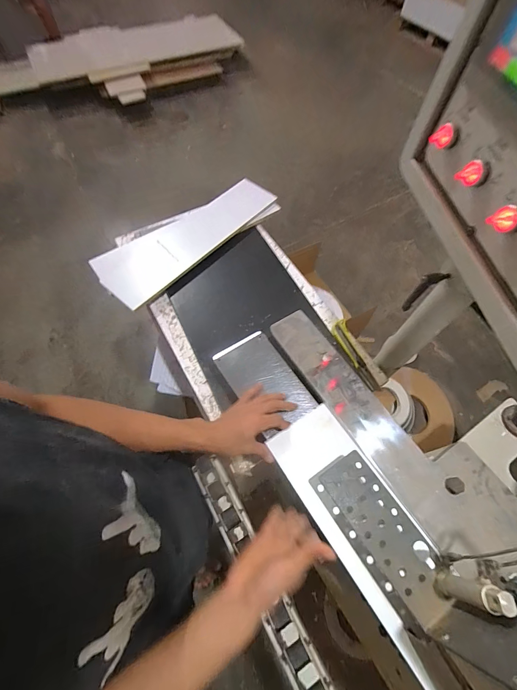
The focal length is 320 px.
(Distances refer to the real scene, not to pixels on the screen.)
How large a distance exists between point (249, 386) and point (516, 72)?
1.816 ft

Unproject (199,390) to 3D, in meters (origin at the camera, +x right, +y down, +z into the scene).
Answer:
(-0.135, 0.105, 0.726)

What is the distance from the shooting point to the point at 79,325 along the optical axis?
1694 millimetres

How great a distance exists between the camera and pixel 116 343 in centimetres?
167.9

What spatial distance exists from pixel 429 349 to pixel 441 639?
1461 mm

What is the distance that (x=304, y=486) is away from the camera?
1.787ft

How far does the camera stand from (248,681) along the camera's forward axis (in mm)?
1036

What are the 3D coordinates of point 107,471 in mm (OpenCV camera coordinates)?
(-154, 128, 321)

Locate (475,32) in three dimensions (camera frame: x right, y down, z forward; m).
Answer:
(0.243, -0.350, 0.354)

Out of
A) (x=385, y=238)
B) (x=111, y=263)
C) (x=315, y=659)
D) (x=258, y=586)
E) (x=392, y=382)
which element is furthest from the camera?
(x=385, y=238)

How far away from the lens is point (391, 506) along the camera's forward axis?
0.482 m

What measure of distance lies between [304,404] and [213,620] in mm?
356

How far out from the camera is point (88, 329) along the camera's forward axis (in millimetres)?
1679

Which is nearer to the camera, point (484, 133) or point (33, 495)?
point (33, 495)

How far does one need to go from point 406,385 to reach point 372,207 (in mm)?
1359

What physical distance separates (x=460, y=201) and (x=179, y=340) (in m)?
0.611

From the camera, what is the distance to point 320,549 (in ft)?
1.314

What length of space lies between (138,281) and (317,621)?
131.8cm

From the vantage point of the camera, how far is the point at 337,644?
107.9 cm

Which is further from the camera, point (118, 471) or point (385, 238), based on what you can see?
point (385, 238)

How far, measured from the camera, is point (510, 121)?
338mm

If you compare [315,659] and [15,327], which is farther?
[15,327]

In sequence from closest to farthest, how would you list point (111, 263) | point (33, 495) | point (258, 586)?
point (33, 495) < point (258, 586) < point (111, 263)
